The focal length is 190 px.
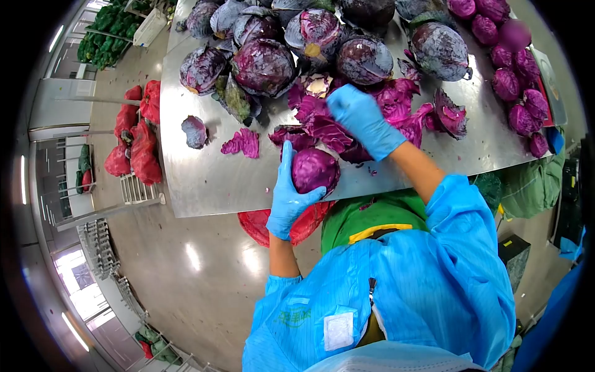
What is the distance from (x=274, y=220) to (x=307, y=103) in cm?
27.9

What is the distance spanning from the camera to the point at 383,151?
11.52 inches

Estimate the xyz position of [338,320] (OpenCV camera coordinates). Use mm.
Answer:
(28, 111, 121)

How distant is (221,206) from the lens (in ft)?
1.845

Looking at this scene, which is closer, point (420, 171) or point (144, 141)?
point (420, 171)

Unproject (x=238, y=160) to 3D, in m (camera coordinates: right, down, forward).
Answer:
(-0.184, -0.062, 0.523)

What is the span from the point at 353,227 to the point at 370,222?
0.144 feet

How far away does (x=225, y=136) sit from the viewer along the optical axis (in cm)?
52.7

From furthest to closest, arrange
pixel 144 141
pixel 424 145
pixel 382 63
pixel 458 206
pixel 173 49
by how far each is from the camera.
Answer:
pixel 144 141 > pixel 173 49 > pixel 424 145 > pixel 382 63 > pixel 458 206

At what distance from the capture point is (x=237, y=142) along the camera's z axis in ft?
1.661

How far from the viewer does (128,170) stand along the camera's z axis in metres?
1.666

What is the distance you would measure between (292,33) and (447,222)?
46.5 centimetres

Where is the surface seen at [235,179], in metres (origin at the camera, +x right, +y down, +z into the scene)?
(-0.196, -0.008, 0.532)

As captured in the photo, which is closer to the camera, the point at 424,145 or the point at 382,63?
the point at 382,63

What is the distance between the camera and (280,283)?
1.166 feet

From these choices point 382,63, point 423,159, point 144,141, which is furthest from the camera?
point 144,141

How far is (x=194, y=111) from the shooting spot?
1.778ft

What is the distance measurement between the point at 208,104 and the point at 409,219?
658mm

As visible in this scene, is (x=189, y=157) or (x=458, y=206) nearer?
(x=458, y=206)

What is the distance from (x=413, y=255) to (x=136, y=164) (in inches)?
91.73

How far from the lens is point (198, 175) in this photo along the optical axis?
57.2 centimetres

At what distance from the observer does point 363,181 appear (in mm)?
453

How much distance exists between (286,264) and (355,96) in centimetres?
34.1
